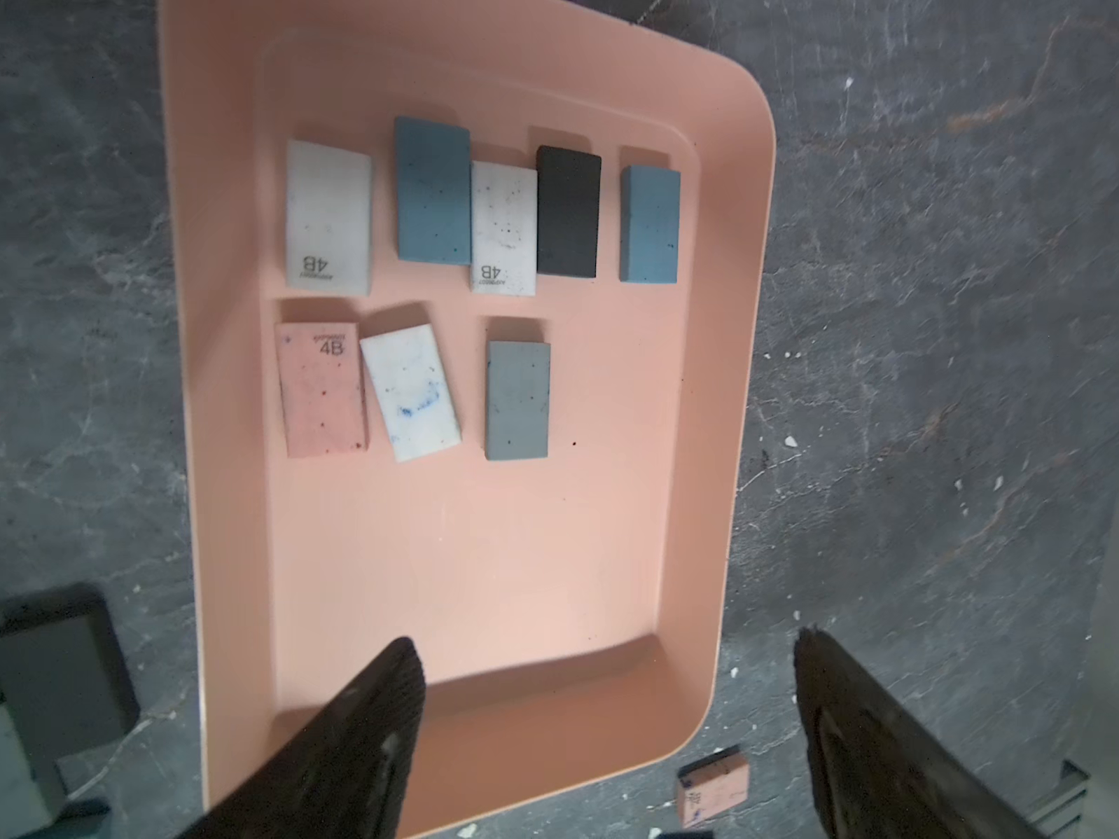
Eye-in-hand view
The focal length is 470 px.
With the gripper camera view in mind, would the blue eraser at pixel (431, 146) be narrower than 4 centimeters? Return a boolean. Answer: true
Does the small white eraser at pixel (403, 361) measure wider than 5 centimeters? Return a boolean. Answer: false
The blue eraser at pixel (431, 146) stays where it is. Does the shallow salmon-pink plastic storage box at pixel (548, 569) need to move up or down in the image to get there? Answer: up
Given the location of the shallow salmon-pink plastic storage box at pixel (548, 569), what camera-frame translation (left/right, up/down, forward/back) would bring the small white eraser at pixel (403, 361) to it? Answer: right by 5 centimeters, down by 8 centimeters, forward by 4 centimeters
